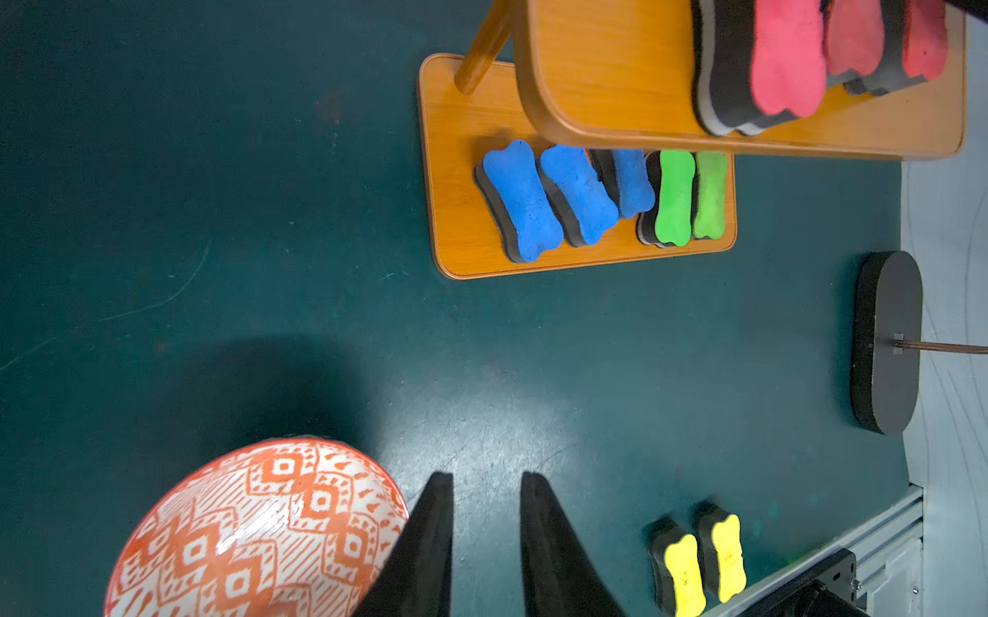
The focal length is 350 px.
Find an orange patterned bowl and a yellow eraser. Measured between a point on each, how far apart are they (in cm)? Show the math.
Orange patterned bowl: pixel (272, 536), depth: about 18.8 cm
Yellow eraser: pixel (677, 585), depth: about 29.1 cm
Difference in the image plane: about 29.6 cm
Depth difference = 29.1 - 18.8 = 10.3 cm
Distance = sqrt(difference in the image plane^2 + depth difference^2) = sqrt(29.6^2 + 10.3^2) = 31.3 cm
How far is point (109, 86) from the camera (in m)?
0.166
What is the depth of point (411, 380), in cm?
22.5
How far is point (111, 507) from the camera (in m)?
0.171
